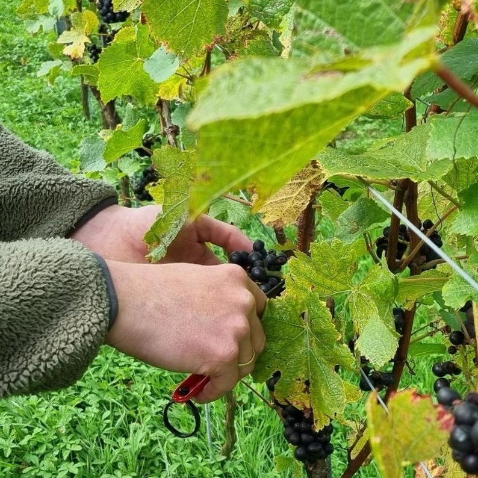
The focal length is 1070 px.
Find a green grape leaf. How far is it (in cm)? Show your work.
Location: (287, 112)
Edge pixels: (198, 159), (427, 38)
Span in pixels = sqrt((427 - 198)^2 + (159 - 38)^2) = 259 px
Real span: about 9.3 cm
Distance from the camera = focal length * real span / span in pixels = 1070 * 9.3 / 259 = 38.4 cm
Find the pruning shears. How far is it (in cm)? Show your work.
Location: (193, 391)
Edge pixels: (168, 431), (281, 281)
Span in pixels = sqrt((281 - 168)^2 + (431 - 281)^2) = 188 px
Real span: about 14.1 cm
Distance from the camera = focal length * real span / span in pixels = 1070 * 14.1 / 188 = 80.2 cm
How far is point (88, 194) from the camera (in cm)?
96.3
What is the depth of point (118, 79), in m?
1.095
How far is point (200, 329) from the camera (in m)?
0.724
